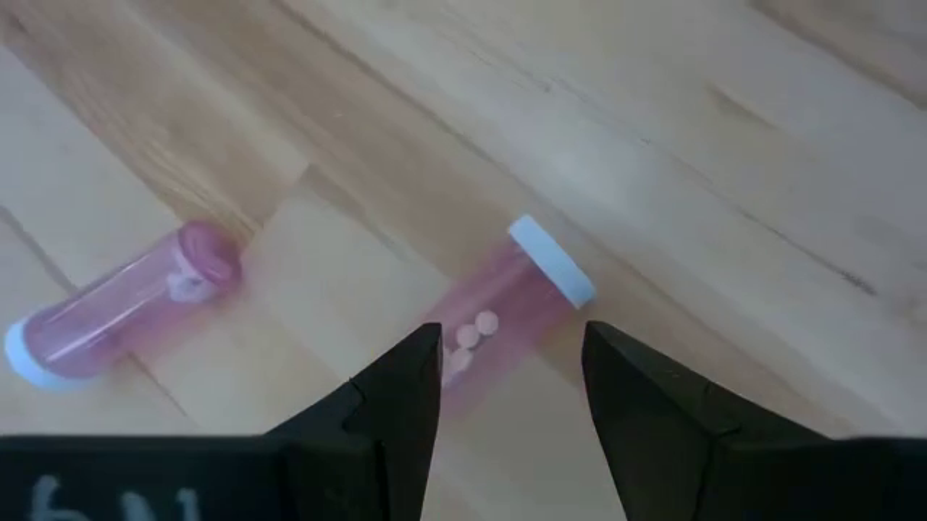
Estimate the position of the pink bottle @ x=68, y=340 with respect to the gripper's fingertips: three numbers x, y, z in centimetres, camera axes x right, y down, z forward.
(-13.2, 0.5, 3.1)

